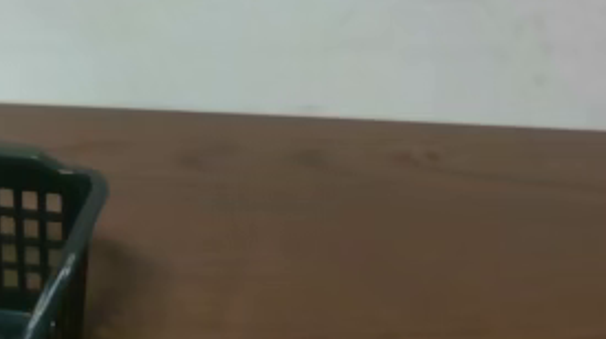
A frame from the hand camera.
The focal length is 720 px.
Does the spot at pixel (199, 337) or the spot at pixel (305, 148) sit farther from the camera?

The spot at pixel (305, 148).

depth of the spot at pixel (217, 18)

579 mm.

Give me the depth of the spot at pixel (177, 221).

459 mm.

Guess how far the spot at pixel (98, 38) is from the lens.

572 mm.

What's the camera's distance to the spot at pixel (311, 58)?

608 mm.

